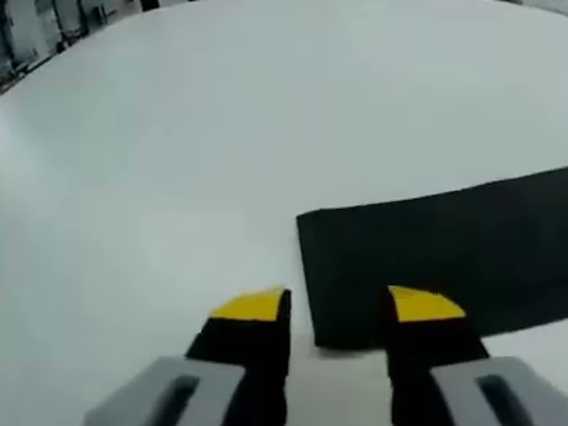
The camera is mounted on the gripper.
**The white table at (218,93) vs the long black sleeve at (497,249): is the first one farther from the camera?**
Yep.

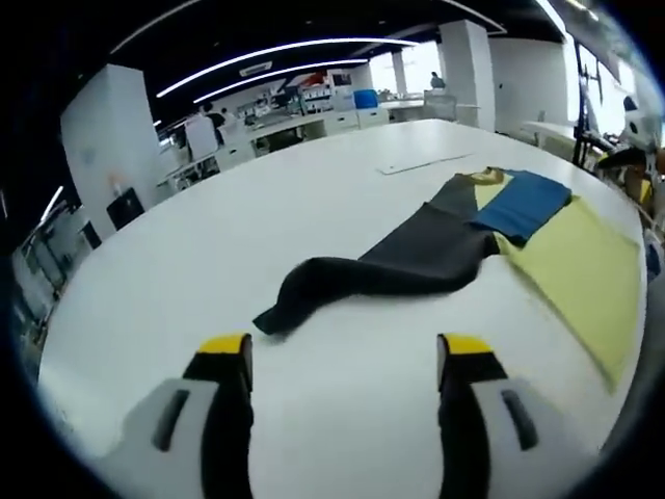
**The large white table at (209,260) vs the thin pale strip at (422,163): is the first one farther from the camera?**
Nope.

